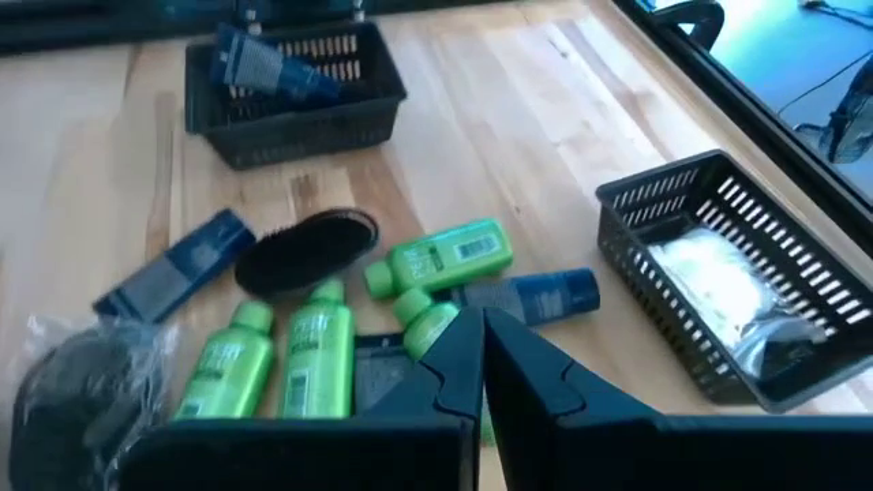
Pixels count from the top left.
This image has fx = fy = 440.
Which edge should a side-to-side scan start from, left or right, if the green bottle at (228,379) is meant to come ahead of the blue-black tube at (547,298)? left
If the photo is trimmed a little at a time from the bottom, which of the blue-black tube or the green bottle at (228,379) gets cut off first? the green bottle
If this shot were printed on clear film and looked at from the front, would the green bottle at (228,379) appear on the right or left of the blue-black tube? left
